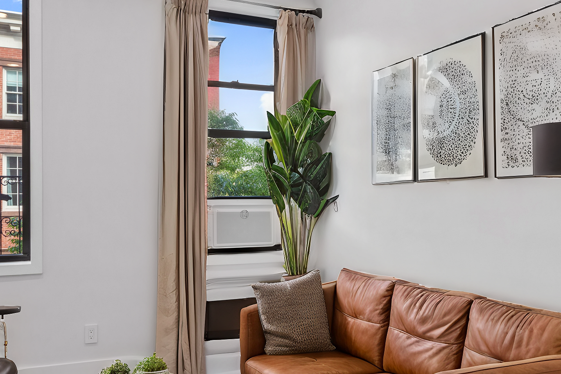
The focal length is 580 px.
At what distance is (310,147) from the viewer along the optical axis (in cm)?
437

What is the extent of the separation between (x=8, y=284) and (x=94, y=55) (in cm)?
166

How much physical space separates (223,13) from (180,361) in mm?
2673

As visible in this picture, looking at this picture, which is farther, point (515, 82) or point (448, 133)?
point (448, 133)

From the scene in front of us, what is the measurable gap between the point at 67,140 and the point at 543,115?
308 cm

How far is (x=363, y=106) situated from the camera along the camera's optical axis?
13.1 feet

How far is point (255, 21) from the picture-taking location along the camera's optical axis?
4.81 meters

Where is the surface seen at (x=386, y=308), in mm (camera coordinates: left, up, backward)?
(-575, -655, -3080)

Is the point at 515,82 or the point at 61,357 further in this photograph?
the point at 61,357

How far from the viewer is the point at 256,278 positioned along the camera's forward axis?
461 centimetres

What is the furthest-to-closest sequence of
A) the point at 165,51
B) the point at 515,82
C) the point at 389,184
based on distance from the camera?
the point at 165,51
the point at 389,184
the point at 515,82

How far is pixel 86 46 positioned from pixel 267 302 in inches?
88.2

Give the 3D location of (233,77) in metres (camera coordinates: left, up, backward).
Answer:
(0.36, 0.87, -4.76)

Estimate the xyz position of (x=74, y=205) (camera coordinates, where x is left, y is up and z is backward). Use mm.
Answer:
(1406, -133, -4138)

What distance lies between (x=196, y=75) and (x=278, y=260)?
156 centimetres

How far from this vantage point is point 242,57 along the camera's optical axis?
15.8 feet

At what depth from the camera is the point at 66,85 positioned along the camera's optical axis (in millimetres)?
4145

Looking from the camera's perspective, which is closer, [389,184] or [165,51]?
[389,184]

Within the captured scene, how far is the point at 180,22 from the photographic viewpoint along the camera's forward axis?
14.2 feet

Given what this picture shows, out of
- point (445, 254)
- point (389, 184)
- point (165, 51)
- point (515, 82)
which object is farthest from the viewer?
point (165, 51)

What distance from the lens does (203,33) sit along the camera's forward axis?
173 inches

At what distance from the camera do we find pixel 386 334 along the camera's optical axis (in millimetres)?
3011

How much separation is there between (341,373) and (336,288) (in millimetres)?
745
